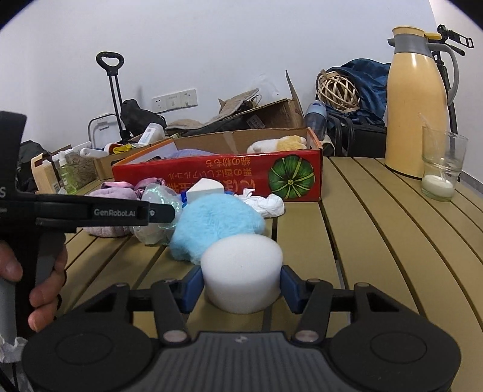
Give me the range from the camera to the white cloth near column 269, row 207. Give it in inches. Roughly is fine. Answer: 10 in
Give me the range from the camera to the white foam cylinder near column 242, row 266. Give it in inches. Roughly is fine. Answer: 5 in
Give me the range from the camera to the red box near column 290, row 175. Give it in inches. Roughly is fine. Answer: 11 in
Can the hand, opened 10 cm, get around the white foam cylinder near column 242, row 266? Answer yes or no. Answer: yes
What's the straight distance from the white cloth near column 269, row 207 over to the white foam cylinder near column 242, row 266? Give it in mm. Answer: 137 mm
